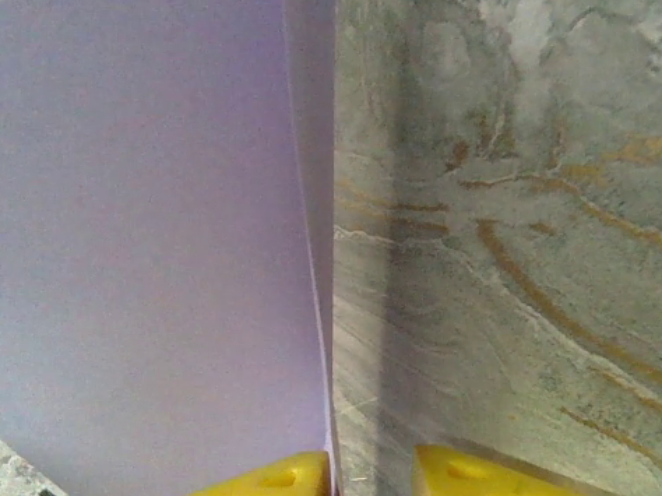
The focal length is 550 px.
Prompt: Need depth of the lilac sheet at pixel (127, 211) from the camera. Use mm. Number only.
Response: 118

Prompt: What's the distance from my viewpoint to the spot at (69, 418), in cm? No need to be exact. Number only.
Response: 12

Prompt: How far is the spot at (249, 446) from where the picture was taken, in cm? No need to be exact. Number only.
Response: 12

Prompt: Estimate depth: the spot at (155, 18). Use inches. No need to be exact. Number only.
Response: 4

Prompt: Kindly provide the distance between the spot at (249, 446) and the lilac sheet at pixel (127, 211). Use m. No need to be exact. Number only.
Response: 0.06

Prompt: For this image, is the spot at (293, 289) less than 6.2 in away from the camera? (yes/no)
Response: Yes.

